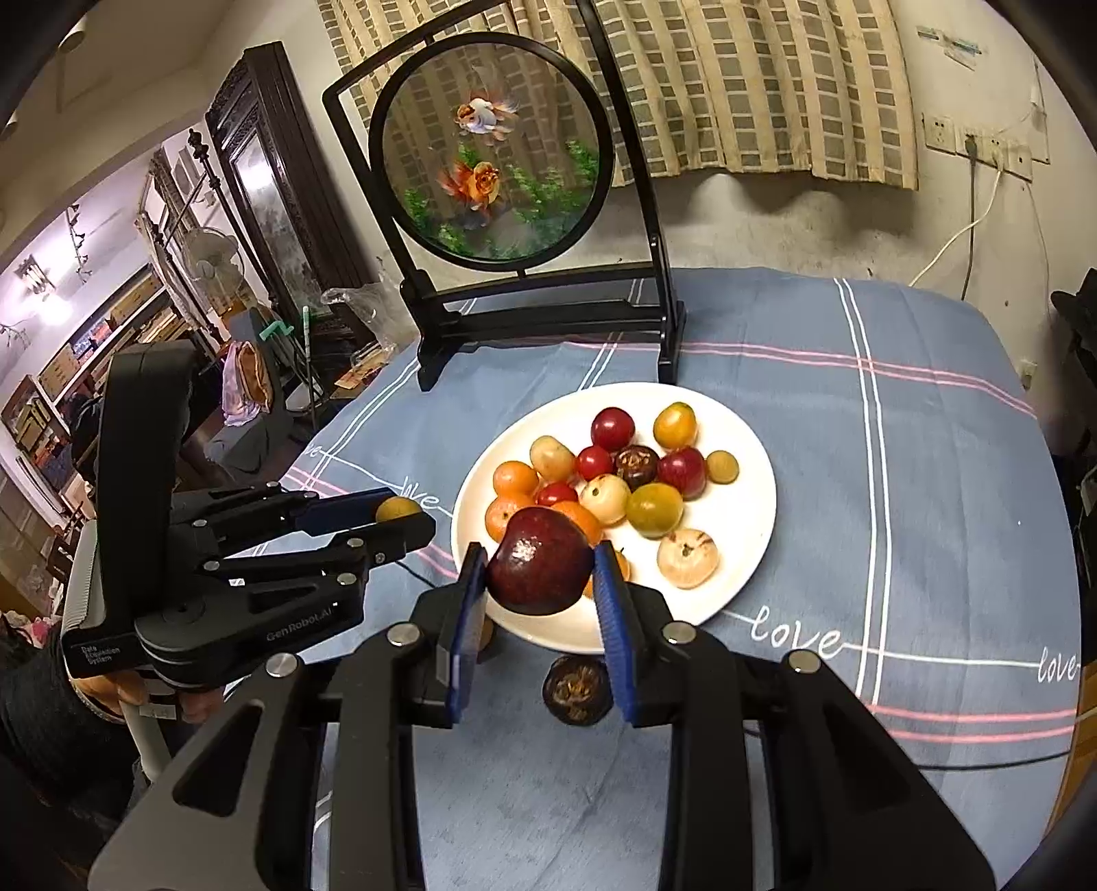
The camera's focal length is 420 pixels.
Operator: Based on the photo, is the dark red plum-like fruit at pixel <541, 561> too wide to grip with fingers that open to 0.04 meters?
A: Yes B: No
Robot: B: No
Operator: To get the dark round fruit at pixel <578, 689> over to the dark red plum-like fruit at pixel <541, 561>, would it have to move closer to the camera or farther from the camera?
A: closer B: farther
Robot: A: closer
